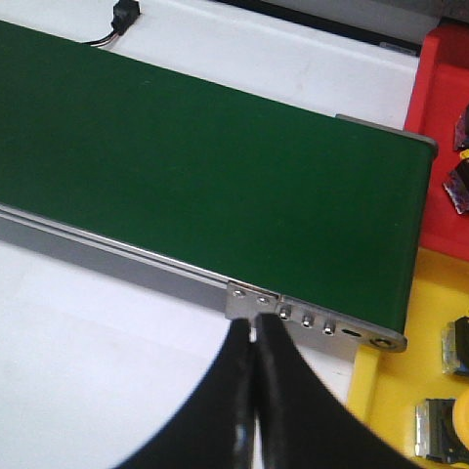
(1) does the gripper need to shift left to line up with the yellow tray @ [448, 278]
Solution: nope
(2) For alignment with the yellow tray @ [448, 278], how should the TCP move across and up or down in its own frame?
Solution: 14.7 cm right, then 9.9 cm down
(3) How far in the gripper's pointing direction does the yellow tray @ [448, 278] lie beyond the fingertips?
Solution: 23.5 cm
